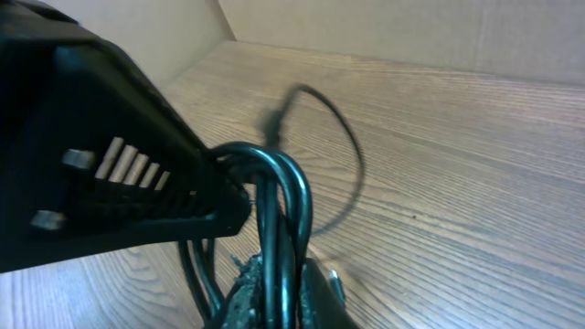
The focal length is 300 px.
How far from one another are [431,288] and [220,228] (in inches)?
10.38

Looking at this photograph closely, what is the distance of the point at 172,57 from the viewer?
2.805ft

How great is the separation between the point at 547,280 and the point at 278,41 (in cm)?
70.6

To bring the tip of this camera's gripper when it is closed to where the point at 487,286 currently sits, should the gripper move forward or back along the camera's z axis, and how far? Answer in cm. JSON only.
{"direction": "forward", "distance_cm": 18.3}

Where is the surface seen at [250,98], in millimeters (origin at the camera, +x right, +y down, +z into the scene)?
(-85, -140, 646)

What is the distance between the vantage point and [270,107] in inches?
23.58

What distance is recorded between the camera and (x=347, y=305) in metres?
0.31

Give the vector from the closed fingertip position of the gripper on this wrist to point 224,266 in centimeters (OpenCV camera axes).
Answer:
(-8.6, 10.2, 29.6)

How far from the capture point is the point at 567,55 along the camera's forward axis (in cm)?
37.8

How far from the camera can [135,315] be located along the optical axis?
1.269ft

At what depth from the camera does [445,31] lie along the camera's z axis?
460 millimetres

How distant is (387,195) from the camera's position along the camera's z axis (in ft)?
1.24

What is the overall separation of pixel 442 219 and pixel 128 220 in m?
0.33

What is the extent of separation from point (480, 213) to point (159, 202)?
0.34 m

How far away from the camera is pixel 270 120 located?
57.0cm

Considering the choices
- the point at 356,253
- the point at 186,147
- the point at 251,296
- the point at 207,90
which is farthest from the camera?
the point at 207,90

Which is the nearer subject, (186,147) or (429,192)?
(186,147)

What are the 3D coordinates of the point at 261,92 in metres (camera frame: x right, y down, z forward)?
(-0.061, -0.152, 0.645)

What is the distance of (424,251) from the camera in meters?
0.32

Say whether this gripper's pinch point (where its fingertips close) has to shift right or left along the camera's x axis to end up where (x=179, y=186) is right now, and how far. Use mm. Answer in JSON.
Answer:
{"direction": "left", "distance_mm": 38}

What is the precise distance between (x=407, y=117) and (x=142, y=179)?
1.412 ft

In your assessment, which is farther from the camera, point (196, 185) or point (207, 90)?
point (207, 90)

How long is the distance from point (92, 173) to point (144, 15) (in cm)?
85.1

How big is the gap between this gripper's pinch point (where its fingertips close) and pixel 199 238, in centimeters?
3.8

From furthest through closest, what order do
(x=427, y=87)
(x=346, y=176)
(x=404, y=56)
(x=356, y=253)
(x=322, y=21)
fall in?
(x=322, y=21) > (x=404, y=56) > (x=427, y=87) > (x=346, y=176) > (x=356, y=253)

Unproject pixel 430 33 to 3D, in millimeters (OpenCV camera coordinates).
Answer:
(229, -210, 478)
